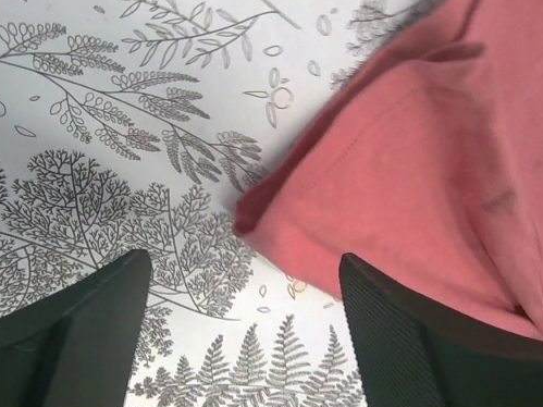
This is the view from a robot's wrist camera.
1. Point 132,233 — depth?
Maybe 17 cm.
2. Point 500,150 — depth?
Maybe 17 cm.
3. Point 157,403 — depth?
Maybe 22 cm.
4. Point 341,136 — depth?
Maybe 17 cm.
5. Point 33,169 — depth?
Maybe 14 cm.
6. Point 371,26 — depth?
Maybe 16 cm.
